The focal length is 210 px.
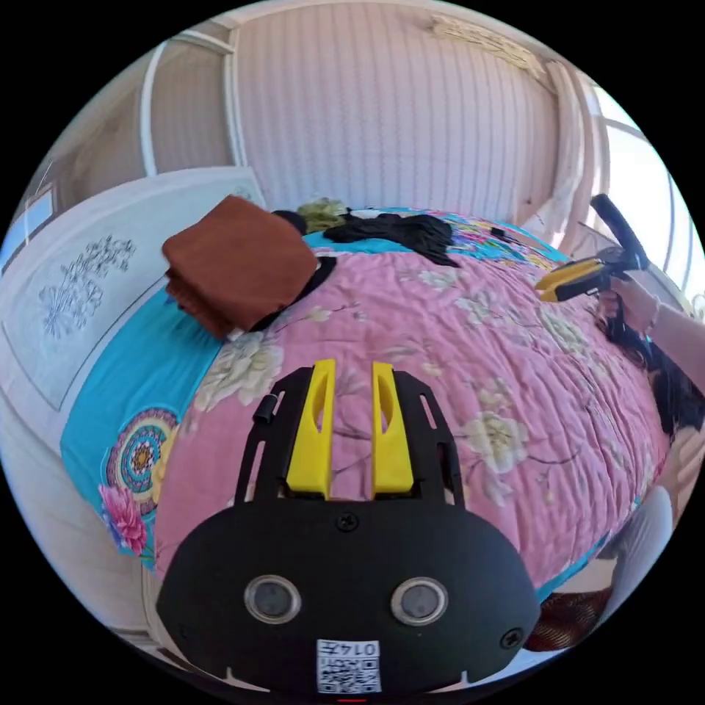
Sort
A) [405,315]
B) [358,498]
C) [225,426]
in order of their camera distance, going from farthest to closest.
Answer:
[405,315]
[225,426]
[358,498]

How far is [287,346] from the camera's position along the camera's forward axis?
35.6 centimetres

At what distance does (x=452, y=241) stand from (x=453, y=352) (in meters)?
0.779

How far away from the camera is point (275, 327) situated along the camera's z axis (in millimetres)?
400

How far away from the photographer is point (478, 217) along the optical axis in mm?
1439

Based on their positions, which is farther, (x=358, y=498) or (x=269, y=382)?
(x=269, y=382)

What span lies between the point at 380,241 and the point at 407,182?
3.892 ft

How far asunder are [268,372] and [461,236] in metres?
1.120

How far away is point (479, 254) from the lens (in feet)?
2.386

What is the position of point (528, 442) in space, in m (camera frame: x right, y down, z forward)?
(0.238, 0.114, 0.212)

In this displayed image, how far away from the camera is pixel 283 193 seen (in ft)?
4.492

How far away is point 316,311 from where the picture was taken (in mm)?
421

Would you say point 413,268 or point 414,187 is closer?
point 413,268

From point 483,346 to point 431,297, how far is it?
169mm

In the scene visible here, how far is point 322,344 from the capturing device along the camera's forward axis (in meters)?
0.356

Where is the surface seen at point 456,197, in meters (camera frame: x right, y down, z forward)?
(0.888, -1.426, 1.364)

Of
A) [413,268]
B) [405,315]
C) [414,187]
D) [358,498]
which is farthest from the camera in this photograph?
[414,187]

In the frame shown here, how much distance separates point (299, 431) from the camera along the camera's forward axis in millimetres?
77

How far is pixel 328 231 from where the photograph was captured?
2.740 ft

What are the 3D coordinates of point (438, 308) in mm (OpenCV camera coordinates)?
(176, -109, 416)

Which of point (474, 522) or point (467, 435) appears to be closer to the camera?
point (474, 522)

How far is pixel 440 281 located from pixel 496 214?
6.104 ft

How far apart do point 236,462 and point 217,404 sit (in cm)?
10.1
